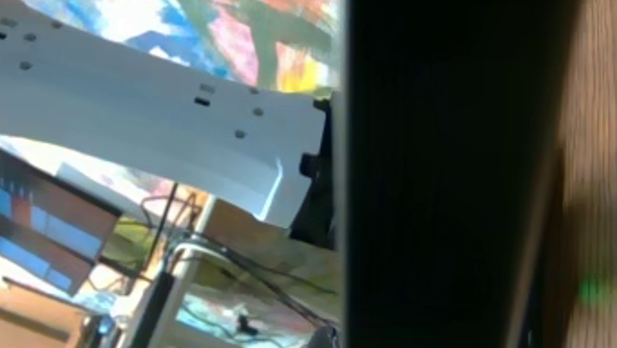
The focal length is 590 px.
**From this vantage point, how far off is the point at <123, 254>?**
About 2.18 meters.

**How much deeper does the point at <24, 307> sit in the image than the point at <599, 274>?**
About 3.61 meters.

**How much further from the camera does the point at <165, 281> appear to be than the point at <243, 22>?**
About 0.36 meters.

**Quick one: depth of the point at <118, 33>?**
About 1.25 meters.

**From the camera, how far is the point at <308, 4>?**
About 1.03 meters.

